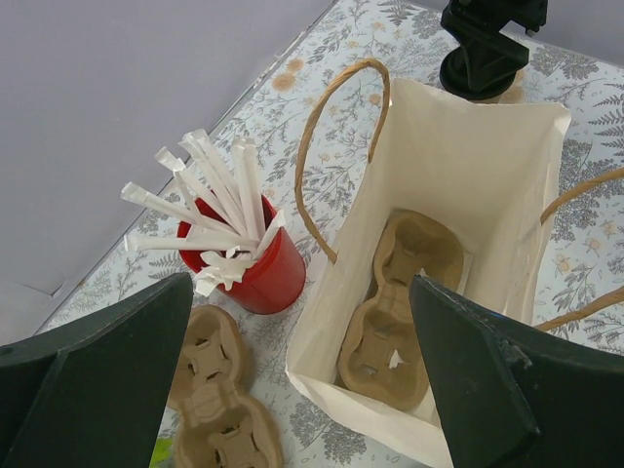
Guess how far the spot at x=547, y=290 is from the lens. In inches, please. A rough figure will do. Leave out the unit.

18

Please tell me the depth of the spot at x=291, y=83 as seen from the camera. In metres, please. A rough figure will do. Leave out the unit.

0.65

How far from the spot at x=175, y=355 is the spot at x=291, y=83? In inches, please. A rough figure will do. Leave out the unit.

24

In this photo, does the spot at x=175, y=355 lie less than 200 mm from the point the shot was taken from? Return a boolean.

true

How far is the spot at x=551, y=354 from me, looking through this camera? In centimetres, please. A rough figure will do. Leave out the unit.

7

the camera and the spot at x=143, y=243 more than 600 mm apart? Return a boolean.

false

